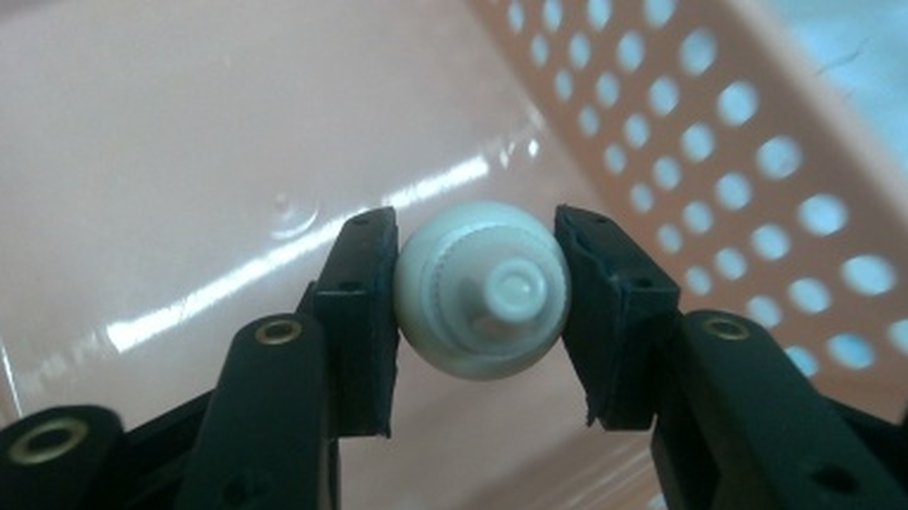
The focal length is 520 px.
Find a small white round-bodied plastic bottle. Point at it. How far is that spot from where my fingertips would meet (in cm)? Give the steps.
Where the fingertips would meet: at (471, 262), depth ~ 10.8 cm
Small white round-bodied plastic bottle: at (484, 300), depth ~ 8.6 cm
Ahead = object depth - fingertip depth = 8.6 - 10.8 = -2.2 cm
Right of the fingertips ~ 0.1 cm
Down from the fingertips ~ 0.7 cm
Total distance = sqrt(ahead**2 + right**2 + down**2) = sqrt((-2.2)**2 + 0.1**2 + 0.7**2) = 2.3 cm
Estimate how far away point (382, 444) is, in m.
0.156
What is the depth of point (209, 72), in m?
0.184
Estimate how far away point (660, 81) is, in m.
0.130
